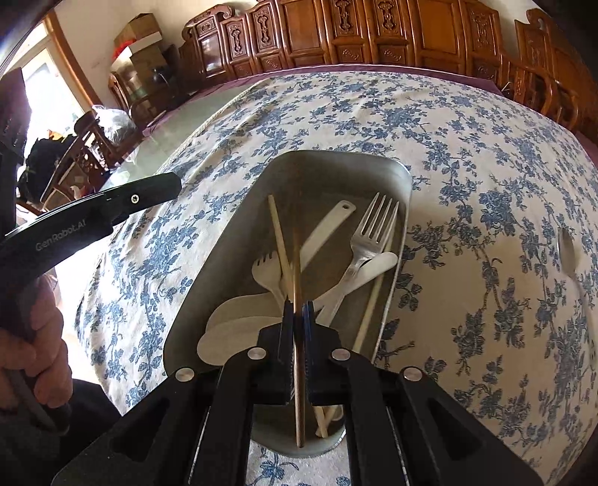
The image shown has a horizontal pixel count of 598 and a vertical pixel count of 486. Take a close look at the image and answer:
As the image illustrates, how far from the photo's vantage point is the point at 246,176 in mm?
284

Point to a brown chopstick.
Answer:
(296, 269)

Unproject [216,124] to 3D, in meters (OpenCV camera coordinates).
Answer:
(-0.182, -0.286, 0.434)

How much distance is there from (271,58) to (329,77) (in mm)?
934

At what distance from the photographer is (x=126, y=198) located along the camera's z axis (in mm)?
98

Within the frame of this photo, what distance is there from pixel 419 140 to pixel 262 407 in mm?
335

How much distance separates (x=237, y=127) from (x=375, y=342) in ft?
1.327

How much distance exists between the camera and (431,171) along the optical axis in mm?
214

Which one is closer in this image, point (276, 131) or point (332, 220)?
point (332, 220)

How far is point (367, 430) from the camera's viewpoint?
0.044m

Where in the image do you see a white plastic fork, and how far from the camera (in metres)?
(267,267), 0.178 metres

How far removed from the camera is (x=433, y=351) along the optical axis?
130 mm

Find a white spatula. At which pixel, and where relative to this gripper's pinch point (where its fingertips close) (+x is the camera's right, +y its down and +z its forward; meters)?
(325, 228), offset (0.021, -0.055, 0.050)

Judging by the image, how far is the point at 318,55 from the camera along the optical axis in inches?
35.38

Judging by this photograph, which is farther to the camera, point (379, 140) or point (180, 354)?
point (379, 140)

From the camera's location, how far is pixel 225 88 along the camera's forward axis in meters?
1.071

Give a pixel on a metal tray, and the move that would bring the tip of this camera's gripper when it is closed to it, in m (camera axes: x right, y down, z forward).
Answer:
(238, 225), offset (-0.047, -0.057, 0.044)

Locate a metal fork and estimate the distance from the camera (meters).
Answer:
[369, 238], 0.169 meters

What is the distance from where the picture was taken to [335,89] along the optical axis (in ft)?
1.285

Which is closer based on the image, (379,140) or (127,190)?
(127,190)

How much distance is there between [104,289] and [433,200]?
0.443 meters

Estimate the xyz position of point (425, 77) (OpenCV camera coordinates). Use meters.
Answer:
(0.310, -0.425, 0.373)

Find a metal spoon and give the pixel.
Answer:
(568, 250)
